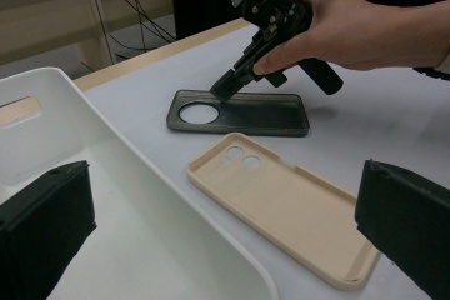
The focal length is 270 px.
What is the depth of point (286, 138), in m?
0.309
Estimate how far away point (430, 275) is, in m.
0.066
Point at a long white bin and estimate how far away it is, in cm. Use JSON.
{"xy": [156, 253], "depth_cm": 21.0}
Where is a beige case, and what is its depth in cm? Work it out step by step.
Location: (296, 209)
Edges: (214, 146), (374, 264)
Size in the image = √((374 − 214)² + (264 − 146)²) = 199 px
Physical size ≈ 17.1 cm
Depth = focal length × physical size ÷ size in the image = 270 × 17.1 ÷ 199 = 23.2 cm
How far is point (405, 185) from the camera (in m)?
0.070
